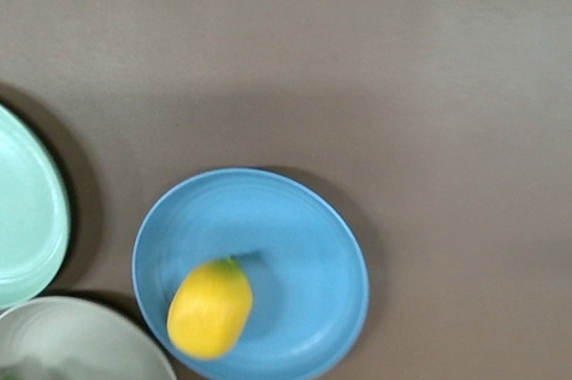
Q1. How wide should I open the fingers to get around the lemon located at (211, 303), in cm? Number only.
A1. 5.8

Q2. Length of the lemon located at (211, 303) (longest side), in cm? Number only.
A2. 8.3

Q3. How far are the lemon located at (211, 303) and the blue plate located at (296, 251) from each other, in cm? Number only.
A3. 8.3

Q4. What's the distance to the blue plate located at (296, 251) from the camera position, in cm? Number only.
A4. 39.4

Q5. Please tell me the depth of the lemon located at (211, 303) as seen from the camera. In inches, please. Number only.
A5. 13.9

